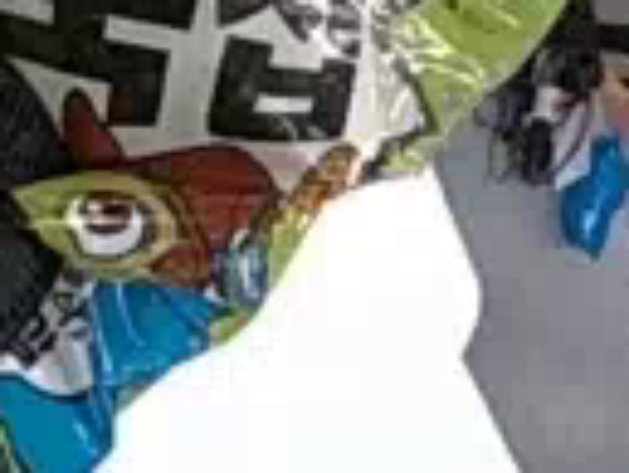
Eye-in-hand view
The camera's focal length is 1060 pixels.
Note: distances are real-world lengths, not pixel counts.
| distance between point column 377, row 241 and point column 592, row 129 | 2.31 m |
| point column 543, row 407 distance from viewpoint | 3.23 m |
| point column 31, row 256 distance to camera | 0.23 m |
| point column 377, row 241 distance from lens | 0.73 m |
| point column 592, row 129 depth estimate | 2.90 m |
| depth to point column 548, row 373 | 3.20 m |
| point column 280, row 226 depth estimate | 0.23 m |
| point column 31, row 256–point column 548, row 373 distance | 3.10 m |
